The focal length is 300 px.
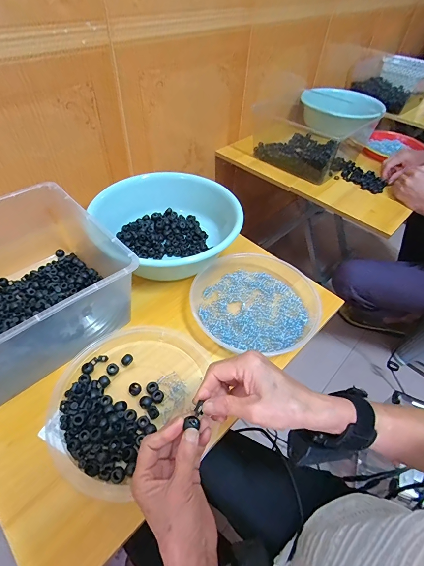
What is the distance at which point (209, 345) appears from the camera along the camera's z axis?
502mm

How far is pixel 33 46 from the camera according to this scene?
0.510 meters

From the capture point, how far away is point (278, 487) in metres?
0.418

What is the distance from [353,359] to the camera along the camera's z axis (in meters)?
1.032

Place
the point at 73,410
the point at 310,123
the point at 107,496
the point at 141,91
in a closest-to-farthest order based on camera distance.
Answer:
the point at 107,496
the point at 73,410
the point at 141,91
the point at 310,123

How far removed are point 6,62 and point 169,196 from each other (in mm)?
352

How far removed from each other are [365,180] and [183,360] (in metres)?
0.737

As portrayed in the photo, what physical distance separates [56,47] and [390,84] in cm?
130.5

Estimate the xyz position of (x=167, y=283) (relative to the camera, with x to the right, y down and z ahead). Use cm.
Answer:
(-8.6, 0.0, 58.0)

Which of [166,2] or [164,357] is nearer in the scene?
[164,357]

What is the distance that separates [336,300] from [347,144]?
621 mm

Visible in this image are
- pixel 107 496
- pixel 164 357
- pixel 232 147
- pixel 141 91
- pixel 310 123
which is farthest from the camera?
pixel 310 123

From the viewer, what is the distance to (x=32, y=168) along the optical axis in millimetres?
621

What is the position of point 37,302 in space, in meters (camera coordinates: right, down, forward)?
(-0.300, 0.033, 0.517)

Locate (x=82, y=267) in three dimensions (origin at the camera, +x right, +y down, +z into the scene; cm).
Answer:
(-25.5, -3.2, 59.2)

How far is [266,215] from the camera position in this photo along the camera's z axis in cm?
130.0

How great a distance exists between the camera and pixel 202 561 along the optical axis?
255mm

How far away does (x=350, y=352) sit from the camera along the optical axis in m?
1.047

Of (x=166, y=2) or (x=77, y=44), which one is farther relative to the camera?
(x=166, y=2)

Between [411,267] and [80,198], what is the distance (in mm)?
859

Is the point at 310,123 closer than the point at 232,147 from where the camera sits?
No

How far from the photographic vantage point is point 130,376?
18.25 inches

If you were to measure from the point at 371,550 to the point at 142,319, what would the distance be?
0.426 metres
